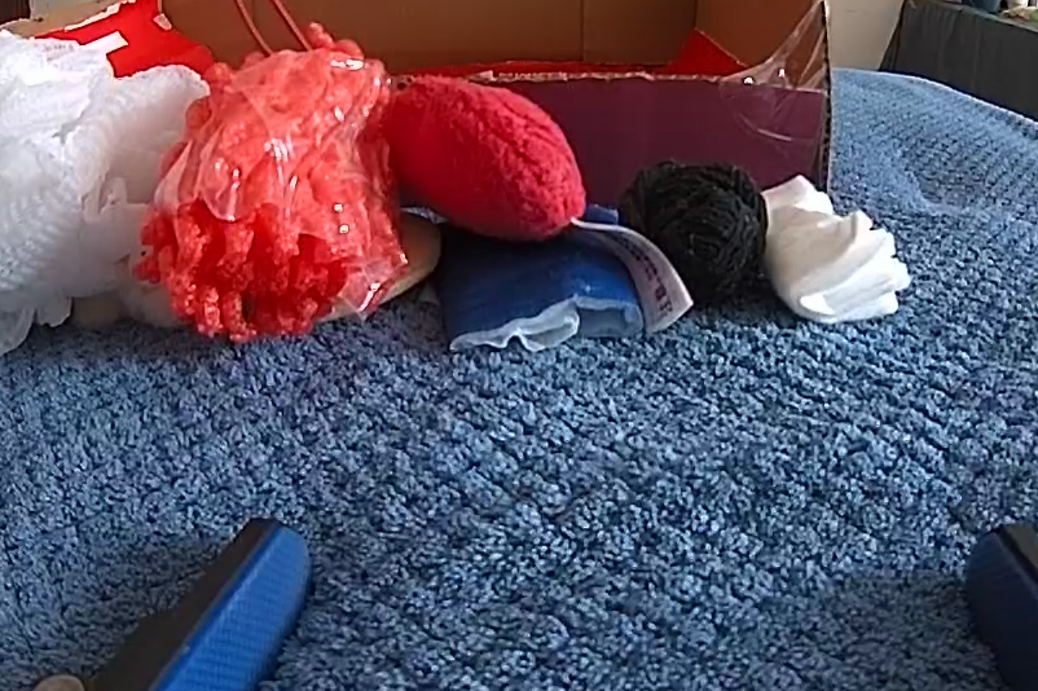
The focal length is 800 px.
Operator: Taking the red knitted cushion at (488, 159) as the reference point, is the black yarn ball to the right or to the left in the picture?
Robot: Right
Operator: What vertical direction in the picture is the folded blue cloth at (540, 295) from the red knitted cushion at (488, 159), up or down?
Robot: Down
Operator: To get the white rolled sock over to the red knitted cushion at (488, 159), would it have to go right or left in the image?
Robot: Left
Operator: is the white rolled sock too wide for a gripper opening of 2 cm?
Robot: Yes
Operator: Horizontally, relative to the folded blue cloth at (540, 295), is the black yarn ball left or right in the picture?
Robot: Right
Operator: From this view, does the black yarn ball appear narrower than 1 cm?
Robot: No
